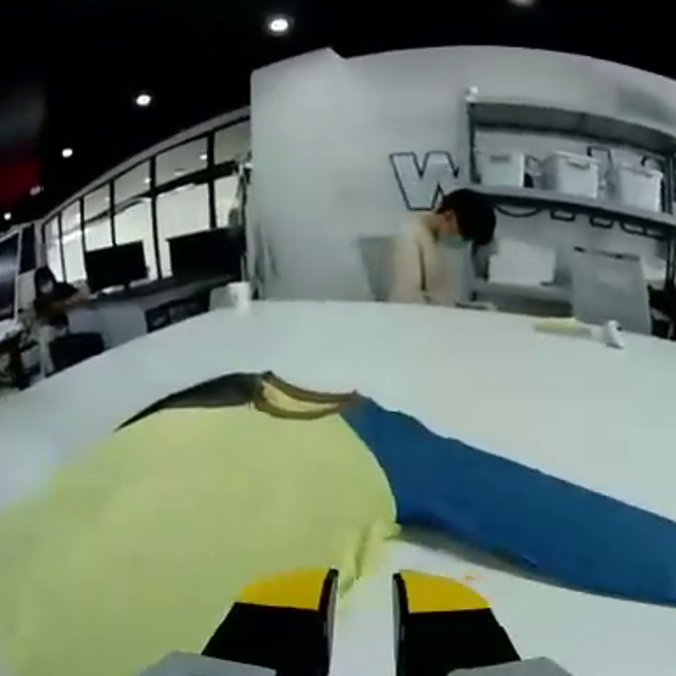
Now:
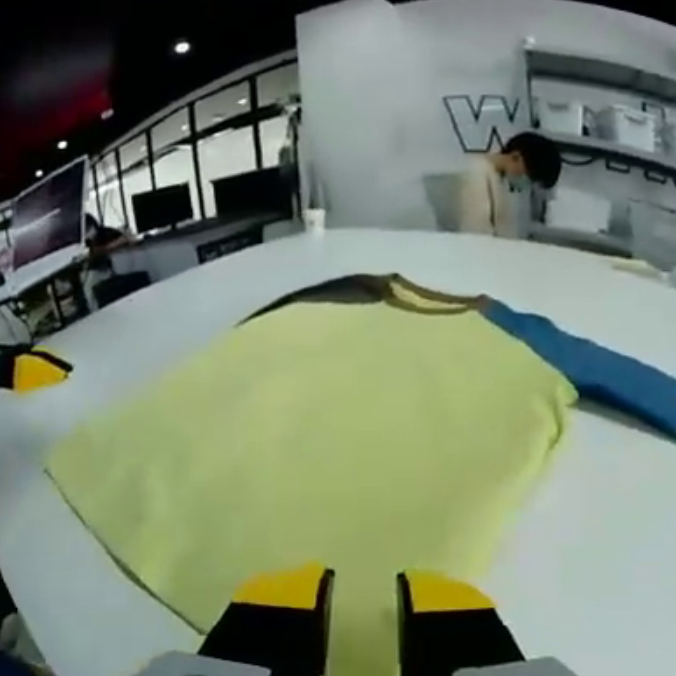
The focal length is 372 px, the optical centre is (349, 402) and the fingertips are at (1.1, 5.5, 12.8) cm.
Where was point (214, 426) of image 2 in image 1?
[65, 543]
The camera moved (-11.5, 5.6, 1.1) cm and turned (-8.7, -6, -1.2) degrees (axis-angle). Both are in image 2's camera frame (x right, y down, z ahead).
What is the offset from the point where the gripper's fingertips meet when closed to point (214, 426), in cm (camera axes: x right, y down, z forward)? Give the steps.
Same point in image 1: (65, 543)
Lens distortion: too large to triangulate
Estimated depth ≈ 26.1 cm
Right of the camera ≈ -9.9 cm
Down from the camera ≈ 1.7 cm
Offset = (right, down, depth) - fingertips = (-9.9, 1.7, 26.1) - (1.1, 5.5, 12.8) = (-11.0, -3.8, 13.3) cm
Is that point where the fingertips would close? no
